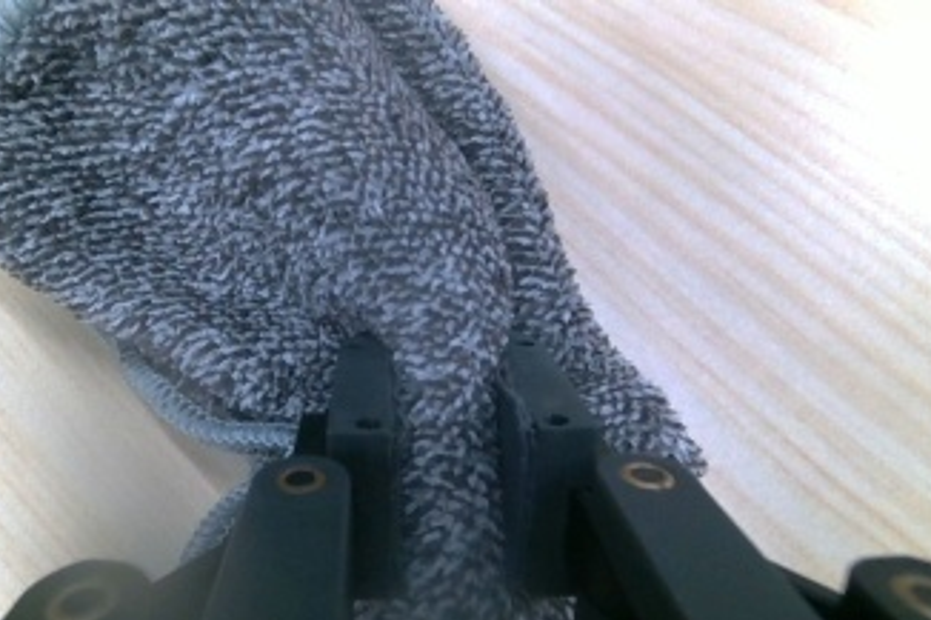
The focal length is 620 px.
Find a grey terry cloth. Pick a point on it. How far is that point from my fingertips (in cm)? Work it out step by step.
Where the fingertips would meet: pixel (430, 378), depth ≈ 11.2 cm
Grey terry cloth: pixel (232, 167), depth ≈ 9.3 cm
Ahead = object depth - fingertip depth = 9.3 - 11.2 = -1.9 cm
Right of the fingertips ≈ -3.1 cm
Down from the fingertips ≈ -3.3 cm
Total distance = √(ahead² + right² + down²) = √((-1.9)² + (-3.1)² + (-3.3)²) = 4.9 cm
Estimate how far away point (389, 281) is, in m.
0.091
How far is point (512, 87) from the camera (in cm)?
14.2
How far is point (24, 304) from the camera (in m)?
0.131
